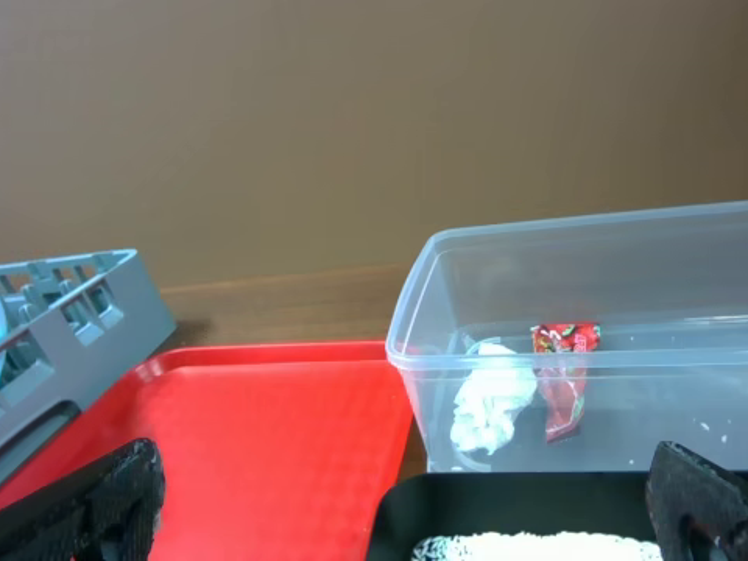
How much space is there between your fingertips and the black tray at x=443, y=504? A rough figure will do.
207 mm

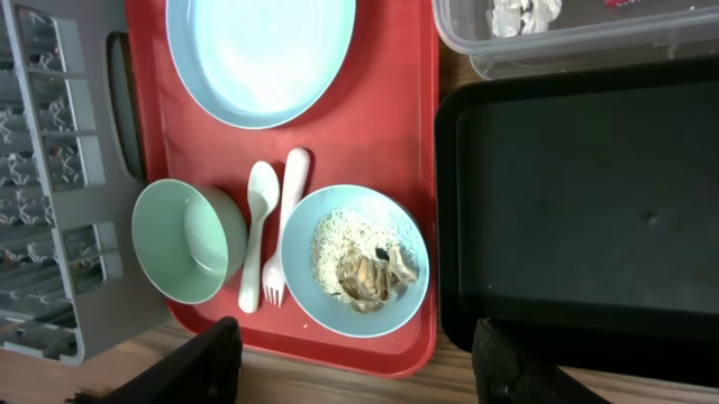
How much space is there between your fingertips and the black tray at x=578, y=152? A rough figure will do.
223 mm

